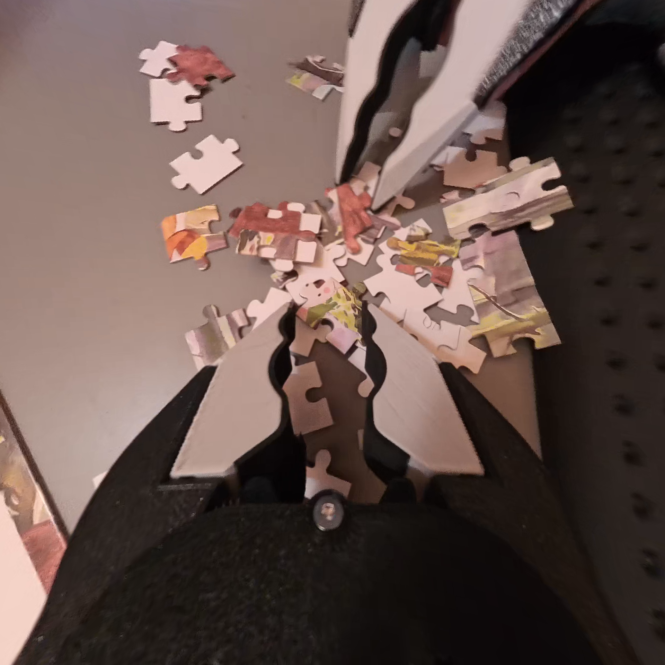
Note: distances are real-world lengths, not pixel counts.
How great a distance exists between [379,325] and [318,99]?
180 mm

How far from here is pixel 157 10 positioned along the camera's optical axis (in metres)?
0.21

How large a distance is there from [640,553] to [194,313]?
0.775 ft

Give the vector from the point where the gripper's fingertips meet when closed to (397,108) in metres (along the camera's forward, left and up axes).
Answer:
(0.039, -0.045, 0.139)

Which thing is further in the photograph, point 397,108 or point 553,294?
point 397,108

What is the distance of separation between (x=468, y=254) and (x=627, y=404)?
0.11m

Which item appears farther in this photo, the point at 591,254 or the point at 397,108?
the point at 397,108

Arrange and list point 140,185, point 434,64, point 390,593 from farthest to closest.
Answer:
point 434,64, point 140,185, point 390,593

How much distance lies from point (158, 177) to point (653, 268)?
28.9cm

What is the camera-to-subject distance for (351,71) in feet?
0.45

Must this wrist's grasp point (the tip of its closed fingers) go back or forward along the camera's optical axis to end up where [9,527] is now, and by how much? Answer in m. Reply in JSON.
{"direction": "back", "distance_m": 0.021}

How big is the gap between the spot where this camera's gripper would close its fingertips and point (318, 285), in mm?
18

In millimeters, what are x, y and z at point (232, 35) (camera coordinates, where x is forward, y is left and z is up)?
(206, 74, 219)

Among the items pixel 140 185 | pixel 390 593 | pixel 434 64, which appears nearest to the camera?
pixel 390 593

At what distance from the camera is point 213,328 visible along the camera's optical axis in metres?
0.15

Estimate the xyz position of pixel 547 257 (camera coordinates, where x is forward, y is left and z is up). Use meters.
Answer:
(0.158, -0.122, 0.043)

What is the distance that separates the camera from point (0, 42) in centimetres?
19.9

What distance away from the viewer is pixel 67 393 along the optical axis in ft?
0.48

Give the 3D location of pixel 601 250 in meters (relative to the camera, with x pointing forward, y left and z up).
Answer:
(0.150, -0.144, 0.044)

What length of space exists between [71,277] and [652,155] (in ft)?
1.14

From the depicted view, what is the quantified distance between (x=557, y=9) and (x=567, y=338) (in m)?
0.13

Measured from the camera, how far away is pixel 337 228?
17.1 centimetres

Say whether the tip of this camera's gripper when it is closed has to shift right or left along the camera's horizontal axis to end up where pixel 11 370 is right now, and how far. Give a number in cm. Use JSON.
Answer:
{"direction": "left", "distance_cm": 17.1}

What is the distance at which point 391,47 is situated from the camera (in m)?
0.13

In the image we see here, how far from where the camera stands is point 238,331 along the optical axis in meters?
0.15

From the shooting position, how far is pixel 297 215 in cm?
17.0
